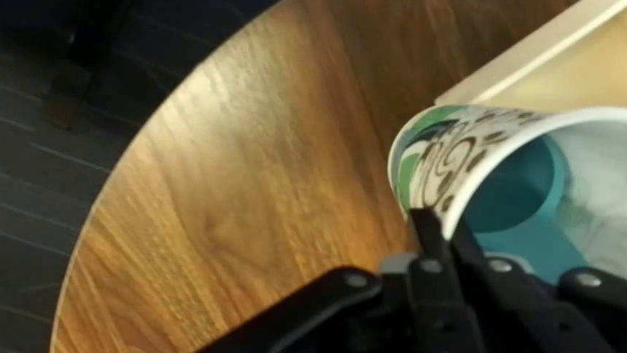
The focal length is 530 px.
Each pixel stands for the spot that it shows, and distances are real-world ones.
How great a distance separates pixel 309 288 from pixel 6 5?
862mm

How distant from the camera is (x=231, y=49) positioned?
1.138ft

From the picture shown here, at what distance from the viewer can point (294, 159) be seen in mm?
363

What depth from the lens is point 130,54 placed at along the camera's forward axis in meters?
1.212

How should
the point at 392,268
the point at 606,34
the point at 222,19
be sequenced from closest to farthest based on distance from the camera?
the point at 392,268
the point at 606,34
the point at 222,19

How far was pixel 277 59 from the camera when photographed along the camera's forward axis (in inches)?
13.71

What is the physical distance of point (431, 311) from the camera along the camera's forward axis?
100mm

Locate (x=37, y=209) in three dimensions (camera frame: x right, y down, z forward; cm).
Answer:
(-65.2, 7.9, 128.8)

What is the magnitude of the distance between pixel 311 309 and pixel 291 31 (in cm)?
26.5

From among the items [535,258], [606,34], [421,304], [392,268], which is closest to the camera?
[421,304]

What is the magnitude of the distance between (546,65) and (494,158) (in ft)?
0.767

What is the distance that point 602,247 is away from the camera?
19.2cm

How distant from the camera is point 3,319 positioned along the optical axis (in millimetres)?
1356

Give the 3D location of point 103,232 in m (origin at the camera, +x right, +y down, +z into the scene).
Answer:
(-0.145, 0.039, 0.374)

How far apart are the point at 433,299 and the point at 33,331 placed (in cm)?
149.6

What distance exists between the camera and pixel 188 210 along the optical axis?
371 millimetres

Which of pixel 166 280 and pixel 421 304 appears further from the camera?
pixel 166 280

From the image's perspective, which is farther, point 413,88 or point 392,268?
point 413,88

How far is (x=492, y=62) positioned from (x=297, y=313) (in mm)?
281

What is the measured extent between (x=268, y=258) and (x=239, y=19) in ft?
3.041

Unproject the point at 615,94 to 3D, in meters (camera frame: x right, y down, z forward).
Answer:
(0.203, -0.055, 0.352)

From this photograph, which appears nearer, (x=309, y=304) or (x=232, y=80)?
(x=309, y=304)

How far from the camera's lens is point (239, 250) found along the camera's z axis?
1.238 feet
